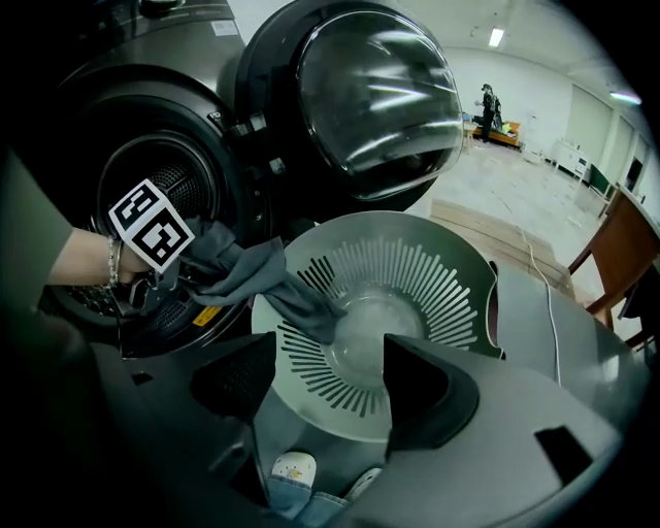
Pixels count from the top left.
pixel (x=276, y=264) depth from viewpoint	10.1 inches
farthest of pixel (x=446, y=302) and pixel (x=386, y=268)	Pixel (x=386, y=268)
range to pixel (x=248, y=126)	6.2 inches
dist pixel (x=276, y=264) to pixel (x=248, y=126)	8.4 inches
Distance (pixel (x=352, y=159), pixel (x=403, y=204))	9.2 inches
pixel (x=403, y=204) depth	14.2 inches
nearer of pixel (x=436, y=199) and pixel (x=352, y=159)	Pixel (x=352, y=159)
